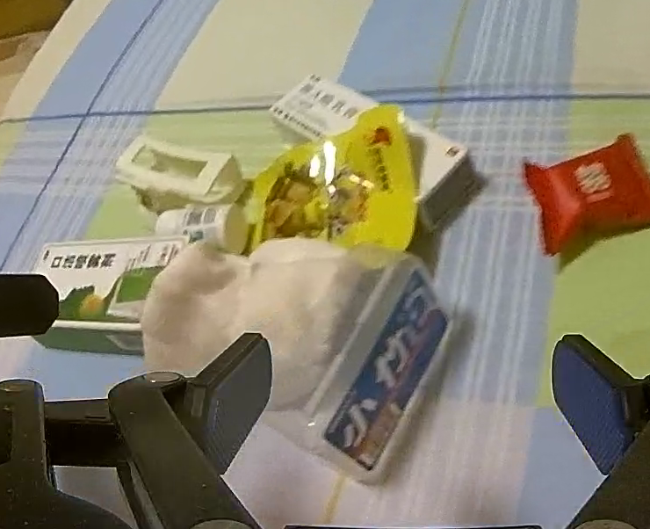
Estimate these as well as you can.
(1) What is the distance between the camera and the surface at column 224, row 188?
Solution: 37.0 cm
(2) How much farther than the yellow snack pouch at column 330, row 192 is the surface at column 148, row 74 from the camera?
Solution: 17.1 cm
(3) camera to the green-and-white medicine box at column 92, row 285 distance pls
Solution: 34.4 cm
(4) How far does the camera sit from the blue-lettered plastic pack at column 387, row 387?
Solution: 25.3 cm
